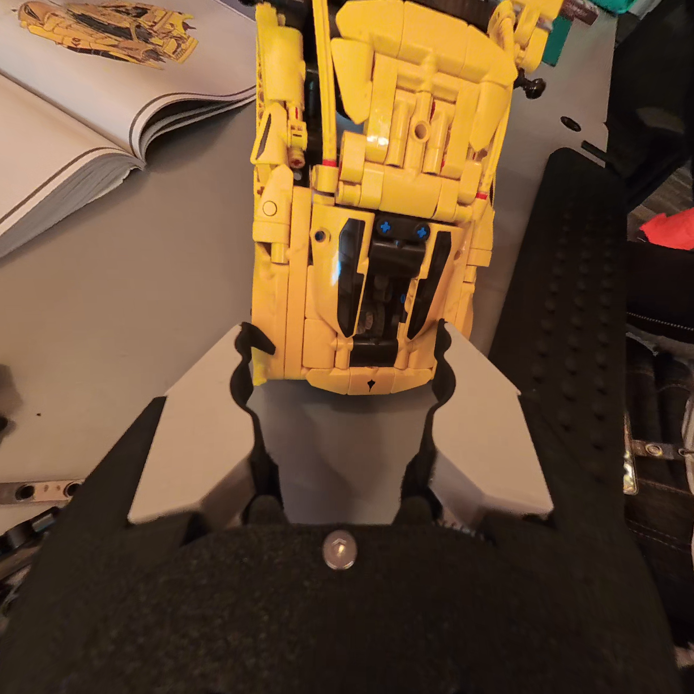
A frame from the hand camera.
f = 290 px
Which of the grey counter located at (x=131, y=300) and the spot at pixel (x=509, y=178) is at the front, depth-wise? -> the grey counter located at (x=131, y=300)
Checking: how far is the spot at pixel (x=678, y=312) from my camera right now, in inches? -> 9.9 inches
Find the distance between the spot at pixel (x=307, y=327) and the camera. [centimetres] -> 13.4 centimetres
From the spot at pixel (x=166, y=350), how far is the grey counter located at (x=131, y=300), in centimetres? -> 3.8 centimetres
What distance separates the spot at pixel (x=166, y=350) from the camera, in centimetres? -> 16.3 centimetres
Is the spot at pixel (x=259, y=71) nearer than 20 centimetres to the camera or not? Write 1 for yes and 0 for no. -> 1
